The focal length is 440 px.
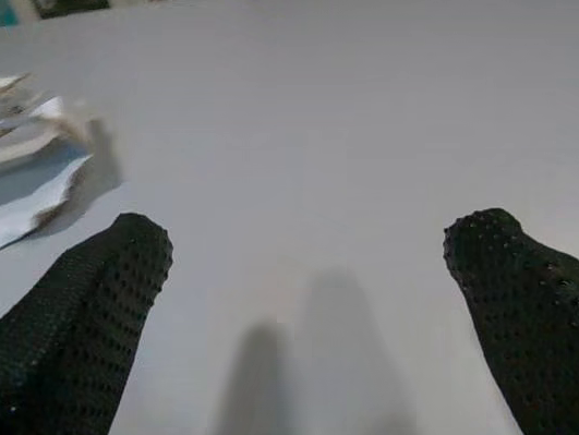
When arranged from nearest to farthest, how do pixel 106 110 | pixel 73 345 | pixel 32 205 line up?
pixel 73 345 < pixel 32 205 < pixel 106 110

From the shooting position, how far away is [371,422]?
13.2 centimetres

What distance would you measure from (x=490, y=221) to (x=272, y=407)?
0.09 metres

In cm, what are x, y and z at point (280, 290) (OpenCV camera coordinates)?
(-0.4, 2.9, 17.9)

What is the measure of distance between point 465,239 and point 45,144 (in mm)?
237

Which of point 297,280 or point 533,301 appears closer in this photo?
point 533,301

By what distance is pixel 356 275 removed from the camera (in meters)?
0.18

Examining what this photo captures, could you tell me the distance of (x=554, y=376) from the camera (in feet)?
0.23

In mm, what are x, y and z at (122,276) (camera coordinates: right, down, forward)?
(-30, 10, 78)

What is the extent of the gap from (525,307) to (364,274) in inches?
4.05

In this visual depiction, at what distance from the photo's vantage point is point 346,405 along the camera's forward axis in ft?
0.45

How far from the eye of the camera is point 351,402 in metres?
0.14

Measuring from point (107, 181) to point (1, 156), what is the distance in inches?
2.32

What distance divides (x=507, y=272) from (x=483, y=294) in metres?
0.01

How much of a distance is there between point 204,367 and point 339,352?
48 mm

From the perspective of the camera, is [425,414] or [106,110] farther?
[106,110]

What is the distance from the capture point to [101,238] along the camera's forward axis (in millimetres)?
83

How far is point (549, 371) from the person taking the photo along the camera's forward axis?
7.1 cm

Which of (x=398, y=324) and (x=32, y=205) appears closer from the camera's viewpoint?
(x=398, y=324)

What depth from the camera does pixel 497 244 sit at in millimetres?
85

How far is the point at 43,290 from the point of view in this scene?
66 mm

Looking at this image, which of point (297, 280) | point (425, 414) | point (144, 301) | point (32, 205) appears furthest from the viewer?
point (32, 205)

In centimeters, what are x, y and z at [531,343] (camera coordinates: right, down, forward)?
(4.0, 2.1, 7.5)
